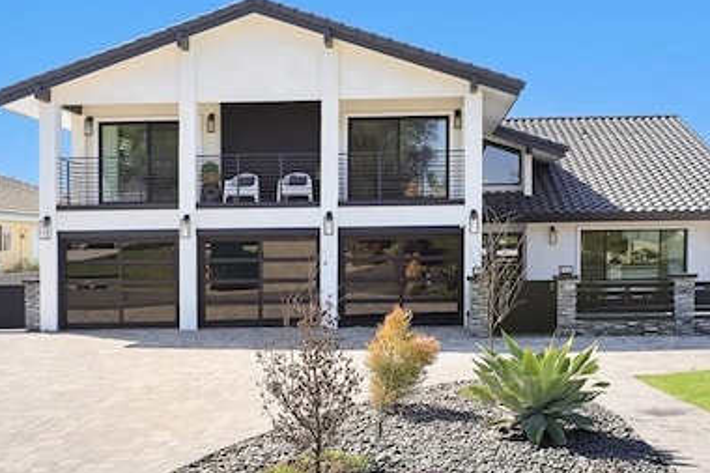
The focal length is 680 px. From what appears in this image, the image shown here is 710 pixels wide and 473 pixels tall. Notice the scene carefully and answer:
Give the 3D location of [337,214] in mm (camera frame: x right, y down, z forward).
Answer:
(-470, -604, 18506)

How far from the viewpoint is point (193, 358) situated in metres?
14.1

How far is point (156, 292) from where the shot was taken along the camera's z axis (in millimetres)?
19125

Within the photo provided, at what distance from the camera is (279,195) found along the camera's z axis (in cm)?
1940

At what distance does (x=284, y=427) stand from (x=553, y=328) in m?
11.9

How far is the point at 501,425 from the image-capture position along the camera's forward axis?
7360mm

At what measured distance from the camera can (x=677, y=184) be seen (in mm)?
21513

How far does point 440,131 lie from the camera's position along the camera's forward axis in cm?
1995

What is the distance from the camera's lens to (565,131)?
87.5 ft

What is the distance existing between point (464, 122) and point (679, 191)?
7.65m

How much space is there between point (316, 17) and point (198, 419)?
12.4 meters

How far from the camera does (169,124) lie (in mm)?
20483

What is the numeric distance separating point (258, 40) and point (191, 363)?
9491 mm

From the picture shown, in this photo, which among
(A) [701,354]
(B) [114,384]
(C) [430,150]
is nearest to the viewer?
(B) [114,384]

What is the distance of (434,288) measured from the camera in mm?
18819

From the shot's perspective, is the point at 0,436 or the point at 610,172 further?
the point at 610,172

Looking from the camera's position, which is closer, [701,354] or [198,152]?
[701,354]

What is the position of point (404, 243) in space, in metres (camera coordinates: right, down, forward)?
(1.37, 0.21, 18.76)

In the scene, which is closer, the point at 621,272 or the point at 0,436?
the point at 0,436

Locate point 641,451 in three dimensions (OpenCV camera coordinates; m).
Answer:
(2.91, 2.18, 6.87)

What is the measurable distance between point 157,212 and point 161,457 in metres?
12.6

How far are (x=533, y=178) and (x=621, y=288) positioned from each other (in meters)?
6.29

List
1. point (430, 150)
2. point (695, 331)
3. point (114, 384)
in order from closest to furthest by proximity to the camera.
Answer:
1. point (114, 384)
2. point (695, 331)
3. point (430, 150)
